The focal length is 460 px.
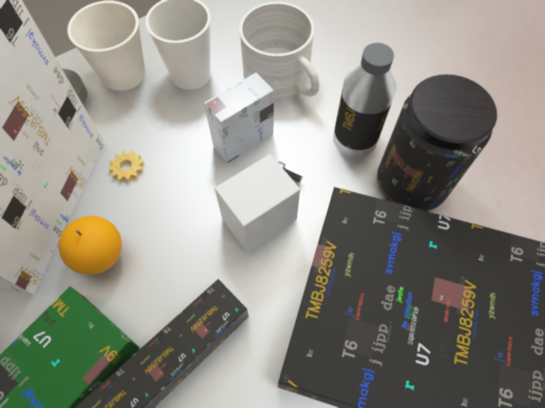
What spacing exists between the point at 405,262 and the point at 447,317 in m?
0.061

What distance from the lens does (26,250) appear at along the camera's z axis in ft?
1.496

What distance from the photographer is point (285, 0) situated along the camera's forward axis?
681 mm

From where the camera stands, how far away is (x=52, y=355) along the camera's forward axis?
42.0cm

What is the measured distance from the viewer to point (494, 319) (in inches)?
16.42

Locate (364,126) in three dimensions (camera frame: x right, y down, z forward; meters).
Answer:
(0.100, -0.085, 0.504)

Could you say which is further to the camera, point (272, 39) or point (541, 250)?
point (272, 39)

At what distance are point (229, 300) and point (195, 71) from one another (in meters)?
0.295

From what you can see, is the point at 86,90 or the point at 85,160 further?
the point at 86,90

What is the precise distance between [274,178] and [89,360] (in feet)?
0.793

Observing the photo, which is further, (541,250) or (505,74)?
(505,74)

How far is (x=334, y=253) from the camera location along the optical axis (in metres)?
0.445

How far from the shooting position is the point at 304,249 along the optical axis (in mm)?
506

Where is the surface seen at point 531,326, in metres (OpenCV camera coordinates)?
(0.232, 0.110, 0.414)

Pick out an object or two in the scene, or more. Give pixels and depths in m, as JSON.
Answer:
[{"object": "mug", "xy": [279, 37], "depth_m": 0.618}, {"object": "box", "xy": [240, 117], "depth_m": 0.499}, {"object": "gear", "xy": [128, 172], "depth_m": 0.542}, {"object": "cup", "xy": [107, 33], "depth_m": 0.595}]

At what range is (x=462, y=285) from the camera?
43.1cm

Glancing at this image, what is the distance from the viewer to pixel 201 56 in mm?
557

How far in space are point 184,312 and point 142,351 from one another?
51 millimetres
